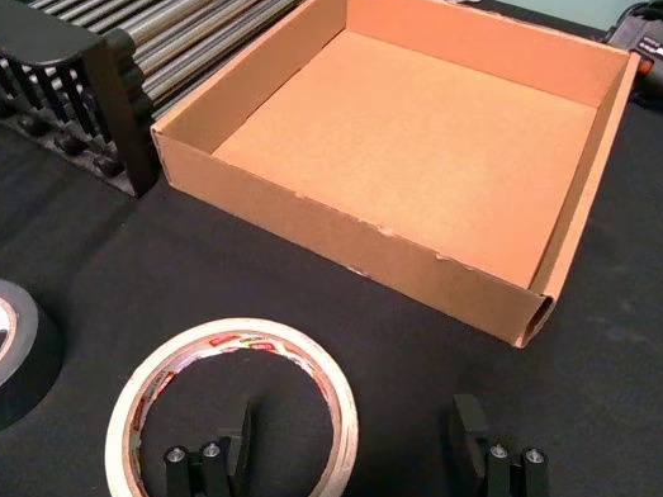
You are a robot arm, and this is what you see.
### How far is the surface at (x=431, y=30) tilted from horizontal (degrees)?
88°

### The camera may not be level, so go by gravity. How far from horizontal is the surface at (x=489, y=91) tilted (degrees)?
0°

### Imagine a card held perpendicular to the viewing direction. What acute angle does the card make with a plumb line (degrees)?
51°

